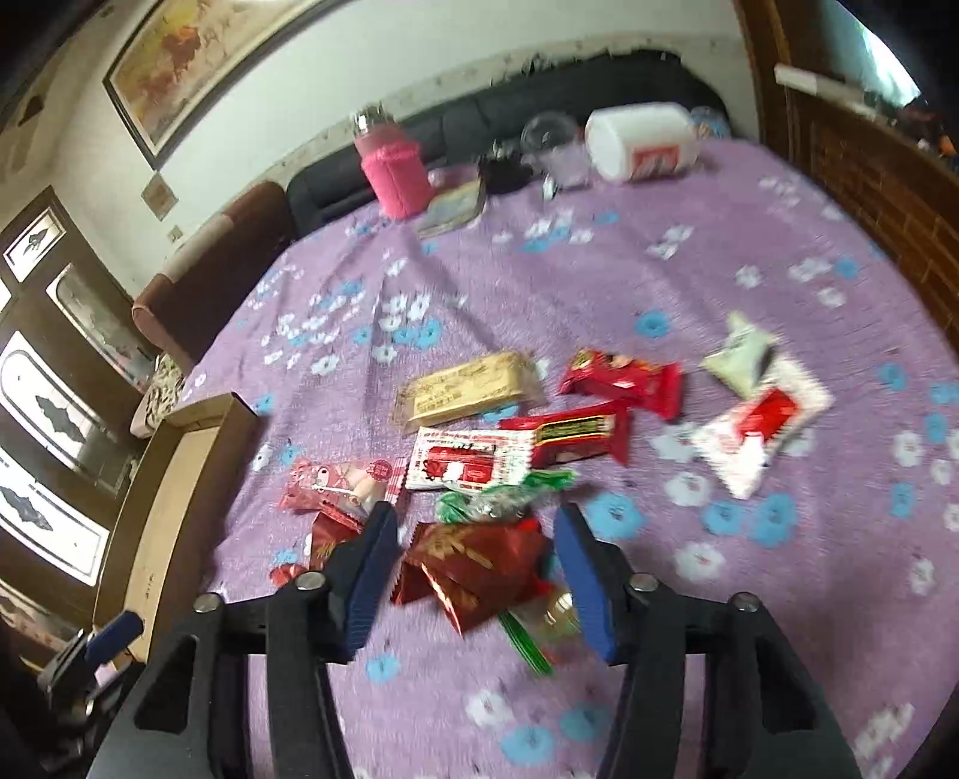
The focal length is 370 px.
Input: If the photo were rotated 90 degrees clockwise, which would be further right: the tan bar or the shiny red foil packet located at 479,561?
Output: The tan bar
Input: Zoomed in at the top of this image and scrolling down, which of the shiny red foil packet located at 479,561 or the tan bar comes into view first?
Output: The tan bar
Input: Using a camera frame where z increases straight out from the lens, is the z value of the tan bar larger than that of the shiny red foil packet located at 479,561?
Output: Yes
